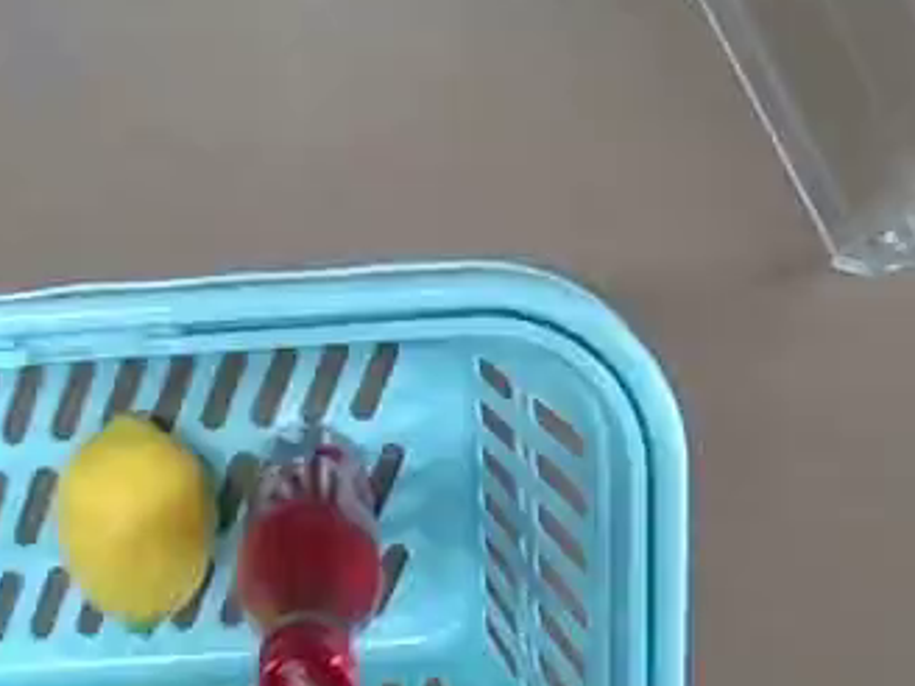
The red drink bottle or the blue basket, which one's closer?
The blue basket is in front.
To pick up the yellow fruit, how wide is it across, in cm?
Somewhere near 7.6 centimeters.
